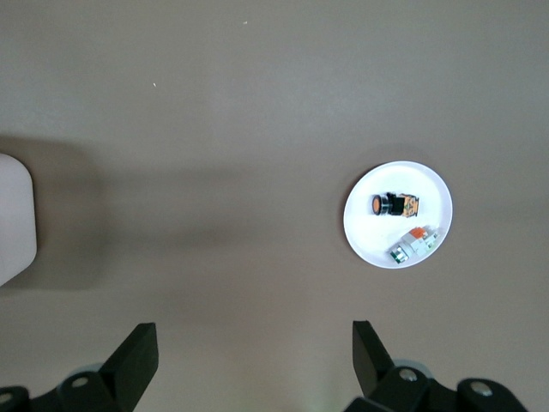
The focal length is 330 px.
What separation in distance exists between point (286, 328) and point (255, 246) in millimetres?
169

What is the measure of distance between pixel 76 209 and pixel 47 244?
0.273 ft

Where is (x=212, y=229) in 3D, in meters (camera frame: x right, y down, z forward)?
(-0.109, 0.038, 0.564)

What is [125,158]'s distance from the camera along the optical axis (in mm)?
532

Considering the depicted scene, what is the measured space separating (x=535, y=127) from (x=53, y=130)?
0.78 meters

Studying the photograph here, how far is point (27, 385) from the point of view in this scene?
2.019 ft

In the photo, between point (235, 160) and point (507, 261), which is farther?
point (507, 261)

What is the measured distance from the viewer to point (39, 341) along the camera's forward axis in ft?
1.96

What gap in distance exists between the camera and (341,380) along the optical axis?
642mm

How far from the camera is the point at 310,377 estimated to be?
637mm

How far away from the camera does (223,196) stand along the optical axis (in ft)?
1.81

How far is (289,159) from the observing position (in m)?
0.54

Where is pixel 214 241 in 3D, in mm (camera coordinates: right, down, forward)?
(-105, 59, 569)

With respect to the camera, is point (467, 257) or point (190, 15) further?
point (467, 257)

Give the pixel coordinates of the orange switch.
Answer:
(392, 204)

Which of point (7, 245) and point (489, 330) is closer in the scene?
point (7, 245)

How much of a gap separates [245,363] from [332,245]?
11.00 inches

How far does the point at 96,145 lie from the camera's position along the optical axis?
20.70 inches

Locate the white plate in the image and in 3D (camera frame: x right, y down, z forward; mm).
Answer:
(368,236), at (159, 50, 575)
